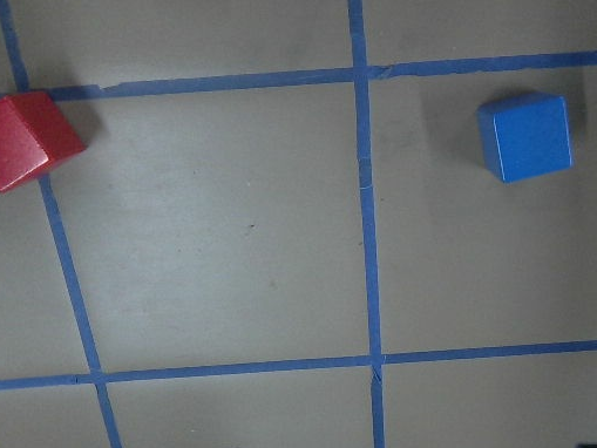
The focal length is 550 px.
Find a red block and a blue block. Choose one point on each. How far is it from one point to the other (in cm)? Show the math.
Red block: at (32, 138), depth: about 36.0 cm
Blue block: at (522, 128), depth: about 36.4 cm
Difference in the image plane: about 32.6 cm
Depth difference = 36.4 - 36.0 = 0.4 cm
Straight-line distance = sqrt(difference in the image plane^2 + depth difference^2) = sqrt(32.6^2 + 0.4^2) = 32.6 cm
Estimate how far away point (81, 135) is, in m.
0.407
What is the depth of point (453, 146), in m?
0.417
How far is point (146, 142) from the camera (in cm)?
41.0
